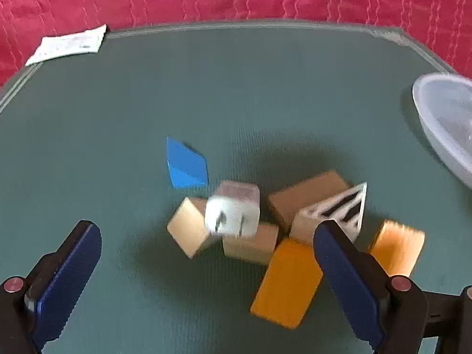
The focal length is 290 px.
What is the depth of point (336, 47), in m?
0.423
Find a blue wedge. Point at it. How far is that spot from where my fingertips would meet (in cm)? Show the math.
Where the fingertips would meet: at (208, 217), depth ≈ 13.1 cm
Blue wedge: at (186, 164), depth ≈ 21.7 cm
Ahead = object depth − fingertip depth = 21.7 − 13.1 = 8.6 cm
Right of the fingertips ≈ -1.7 cm
Down from the fingertips ≈ -1.8 cm
Distance = √(ahead² + right² + down²) = √(8.6² + (-1.7)² + (-1.8)²) = 8.9 cm
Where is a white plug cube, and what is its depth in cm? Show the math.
Pixel: (234, 209)
Edge pixels: (205, 208), (260, 210)
Apparent span = √((260 − 205)² + (210 − 208)²) = 55 px
Physical span ≈ 3.0 cm
Distance = focal length × physical span ÷ apparent span = 290 × 3.0 ÷ 55 = 15.8 cm
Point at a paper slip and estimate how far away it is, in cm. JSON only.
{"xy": [69, 42], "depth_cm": 48.3}
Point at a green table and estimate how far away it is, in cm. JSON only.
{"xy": [159, 92], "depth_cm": 33.4}
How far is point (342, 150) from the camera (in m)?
0.243
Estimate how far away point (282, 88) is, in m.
0.327
